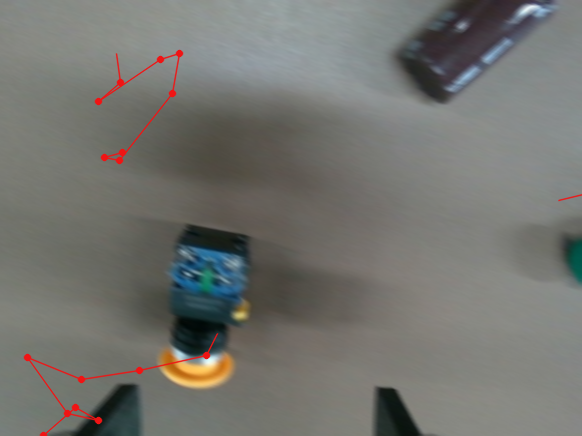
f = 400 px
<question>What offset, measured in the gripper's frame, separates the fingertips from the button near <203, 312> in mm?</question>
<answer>30 mm to the left, 25 mm up, 37 mm forward</answer>
